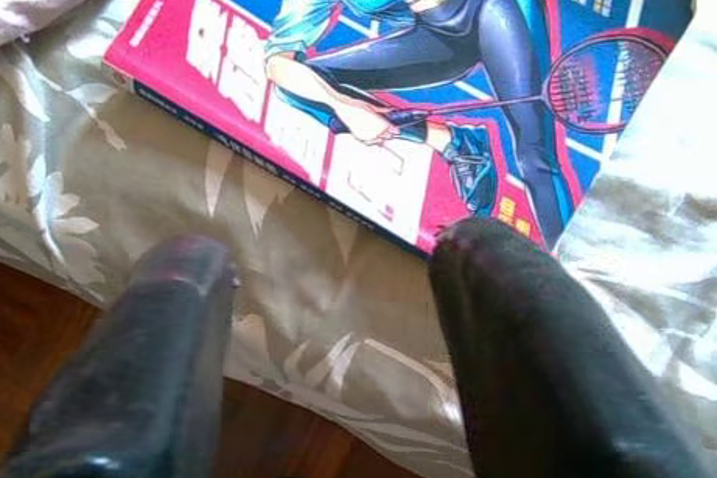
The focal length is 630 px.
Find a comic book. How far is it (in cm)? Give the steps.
Pixel: (426, 92)
Opposite edges: (156, 103), (638, 103)
Span in the image = 638 - 156 = 482 px
Physical span ≈ 20.5 cm
Depth = focal length · physical span / span in the image = 630 · 20.5 / 482 = 26.8 cm
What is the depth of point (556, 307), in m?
0.070
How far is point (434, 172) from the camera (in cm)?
26.3
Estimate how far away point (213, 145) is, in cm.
27.4
